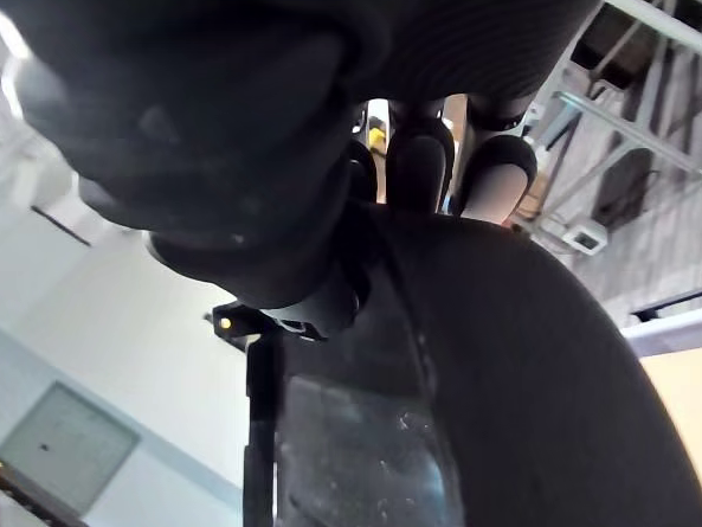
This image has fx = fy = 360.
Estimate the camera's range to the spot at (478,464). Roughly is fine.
About 62mm.
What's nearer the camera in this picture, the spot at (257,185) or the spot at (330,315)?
The spot at (257,185).
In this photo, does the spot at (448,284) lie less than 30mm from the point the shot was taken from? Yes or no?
No.
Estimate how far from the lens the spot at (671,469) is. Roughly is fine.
About 67mm.
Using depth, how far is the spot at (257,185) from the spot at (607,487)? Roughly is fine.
About 83mm.
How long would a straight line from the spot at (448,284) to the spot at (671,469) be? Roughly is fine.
About 56mm.
